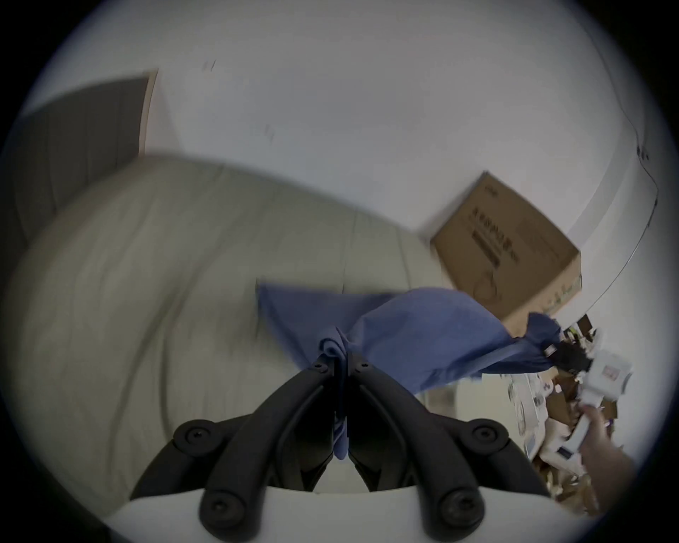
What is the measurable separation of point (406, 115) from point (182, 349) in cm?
92.0

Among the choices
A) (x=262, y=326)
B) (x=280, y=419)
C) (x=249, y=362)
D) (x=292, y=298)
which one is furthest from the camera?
(x=292, y=298)

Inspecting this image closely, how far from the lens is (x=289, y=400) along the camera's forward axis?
6.6 cm

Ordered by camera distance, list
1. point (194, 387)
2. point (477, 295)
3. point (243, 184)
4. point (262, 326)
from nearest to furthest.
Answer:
point (194, 387), point (262, 326), point (243, 184), point (477, 295)

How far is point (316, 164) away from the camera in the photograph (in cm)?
71.2

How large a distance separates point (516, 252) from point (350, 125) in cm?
77.1

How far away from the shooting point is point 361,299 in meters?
0.431

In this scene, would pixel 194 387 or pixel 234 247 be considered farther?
pixel 234 247

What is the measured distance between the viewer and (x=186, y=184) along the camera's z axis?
0.453 meters

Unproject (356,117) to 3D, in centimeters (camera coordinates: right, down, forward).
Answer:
(6.0, -56.1, 58.7)

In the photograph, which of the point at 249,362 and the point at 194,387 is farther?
the point at 249,362

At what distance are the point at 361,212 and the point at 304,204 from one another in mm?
270

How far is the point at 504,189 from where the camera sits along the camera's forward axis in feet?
2.073

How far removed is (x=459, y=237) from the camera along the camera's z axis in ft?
2.770

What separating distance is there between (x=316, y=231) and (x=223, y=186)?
33.0 centimetres

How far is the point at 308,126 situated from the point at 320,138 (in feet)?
0.217

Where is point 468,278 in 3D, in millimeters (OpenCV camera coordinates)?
(548, 24, 746)

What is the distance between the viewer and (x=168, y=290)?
0.254m

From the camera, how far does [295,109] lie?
0.547 meters

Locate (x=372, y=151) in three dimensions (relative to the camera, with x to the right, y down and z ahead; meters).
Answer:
(0.128, -0.471, 0.689)

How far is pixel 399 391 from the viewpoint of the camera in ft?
0.225

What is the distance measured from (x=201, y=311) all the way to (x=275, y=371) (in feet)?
0.486

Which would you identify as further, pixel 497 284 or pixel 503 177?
pixel 503 177
